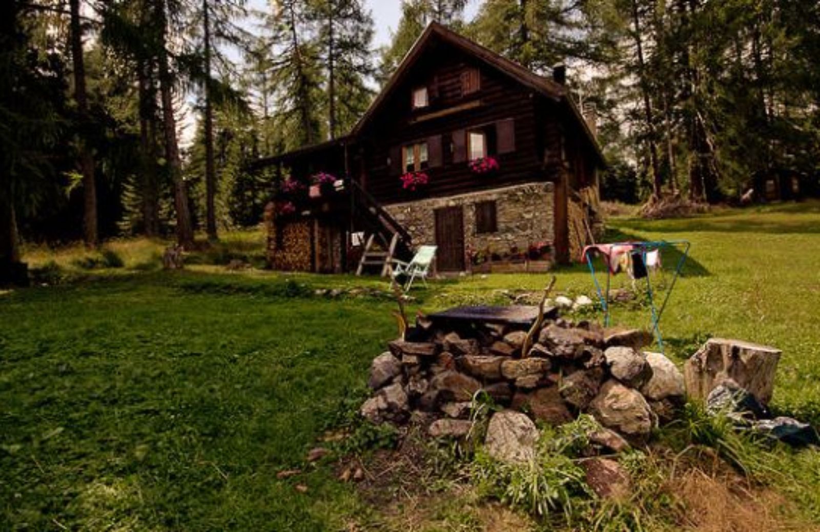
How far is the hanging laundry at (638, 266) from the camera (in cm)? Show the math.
Opposite edges: (637, 250), (639, 279)
Physical span ≈ 38.2 cm
Span in the image = sqrt((639 - 637)^2 + (279 - 250)^2) = 29 px
Focal length ≈ 480 px
Depth = focal length * physical span / span in the image = 480 * 38.2 / 29 = 632.3 cm
